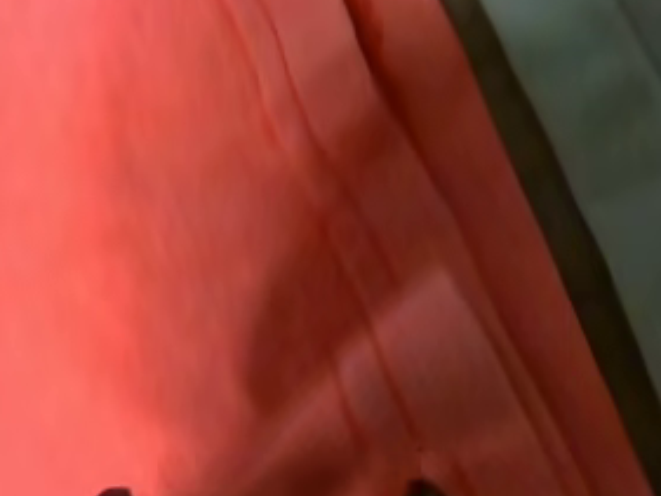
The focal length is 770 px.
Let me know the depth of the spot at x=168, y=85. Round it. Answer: Its depth is about 14 cm.
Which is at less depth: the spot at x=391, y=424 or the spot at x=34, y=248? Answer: The spot at x=391, y=424 is nearer.
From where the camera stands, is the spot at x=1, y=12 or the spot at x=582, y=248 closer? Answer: The spot at x=582, y=248 is closer.
